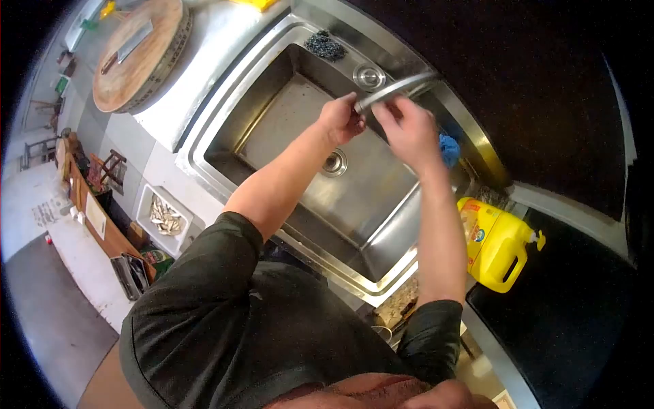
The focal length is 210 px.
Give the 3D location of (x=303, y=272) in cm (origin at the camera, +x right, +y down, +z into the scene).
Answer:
(-3.9, 14.2, 47.9)

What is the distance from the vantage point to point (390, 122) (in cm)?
26.3

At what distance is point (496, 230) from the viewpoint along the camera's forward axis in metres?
0.365

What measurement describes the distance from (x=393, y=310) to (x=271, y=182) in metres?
0.623

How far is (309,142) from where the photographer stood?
1.120 ft

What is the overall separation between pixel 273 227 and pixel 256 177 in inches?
3.27

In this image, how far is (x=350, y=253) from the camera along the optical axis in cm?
88.0

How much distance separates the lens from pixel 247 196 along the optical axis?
30.6cm

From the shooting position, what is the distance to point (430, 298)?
28.6 centimetres

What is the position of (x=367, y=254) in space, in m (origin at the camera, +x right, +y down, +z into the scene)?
(0.176, 0.157, 0.753)

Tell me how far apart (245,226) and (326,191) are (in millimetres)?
523

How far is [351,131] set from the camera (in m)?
0.394

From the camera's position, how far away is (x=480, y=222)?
0.418 meters

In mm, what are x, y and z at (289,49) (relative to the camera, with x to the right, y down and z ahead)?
(-102, -547, 544)

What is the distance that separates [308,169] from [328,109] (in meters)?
0.122

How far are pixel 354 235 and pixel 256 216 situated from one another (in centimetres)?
58.5

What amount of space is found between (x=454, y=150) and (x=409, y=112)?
327 millimetres

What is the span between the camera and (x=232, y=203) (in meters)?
0.305
